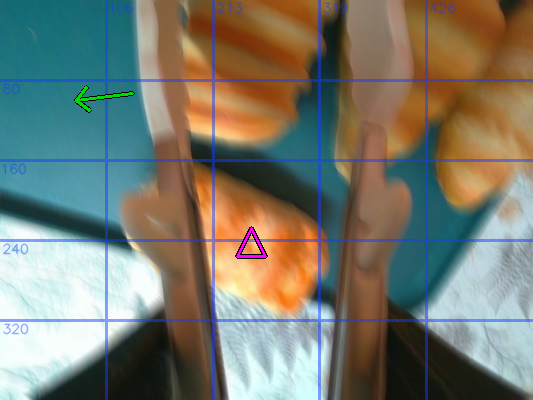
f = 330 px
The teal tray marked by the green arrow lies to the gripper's left.
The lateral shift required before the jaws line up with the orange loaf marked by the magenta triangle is 11 mm left.
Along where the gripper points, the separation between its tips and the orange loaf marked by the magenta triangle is 68 mm.
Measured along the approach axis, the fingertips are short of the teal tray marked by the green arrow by 105 mm.
